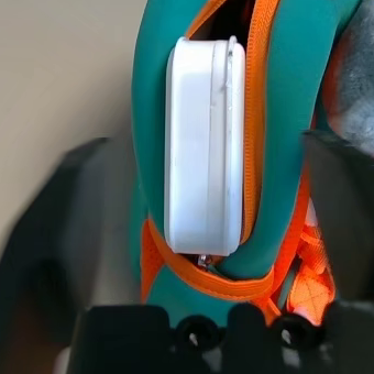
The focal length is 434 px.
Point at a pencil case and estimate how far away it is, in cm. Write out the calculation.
Location: (204, 143)
Opposite edges: (165, 147), (244, 148)
Size in pixels = √((244 − 165)² + (148 − 147)²) = 79 px
Real size ≈ 2.9 cm
Distance = focal length × real size / size in pixels = 434 × 2.9 / 79 = 15.9 cm
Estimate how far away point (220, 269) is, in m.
0.207
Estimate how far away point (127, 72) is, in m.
0.474
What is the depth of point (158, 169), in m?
0.176
